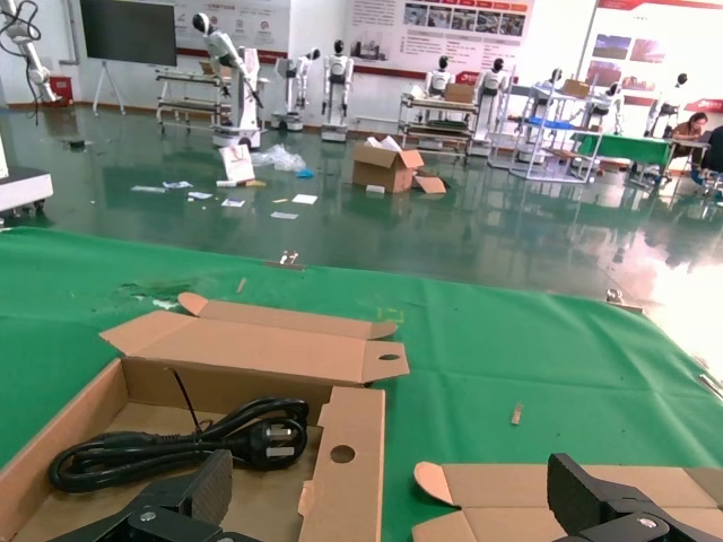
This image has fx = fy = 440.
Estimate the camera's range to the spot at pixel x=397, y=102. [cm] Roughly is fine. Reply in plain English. Looking through the camera, the spot at pixel x=397, y=102 is about 582 cm away.
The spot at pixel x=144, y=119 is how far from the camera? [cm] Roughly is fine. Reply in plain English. Looking through the camera, the spot at pixel x=144, y=119 is about 581 cm away.
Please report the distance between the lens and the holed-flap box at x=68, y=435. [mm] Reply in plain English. Along the camera's viewing axis, the holed-flap box at x=68, y=435 is 348 mm out.
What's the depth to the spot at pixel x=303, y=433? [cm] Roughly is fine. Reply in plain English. The z-distance from the camera to the spot at pixel x=303, y=433 is 39 cm.
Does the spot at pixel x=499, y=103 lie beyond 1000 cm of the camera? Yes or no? no
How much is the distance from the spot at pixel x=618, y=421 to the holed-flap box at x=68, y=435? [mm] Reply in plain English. The direct distance between the spot at pixel x=618, y=421 and the holed-flap box at x=68, y=435 works out to 540 mm.
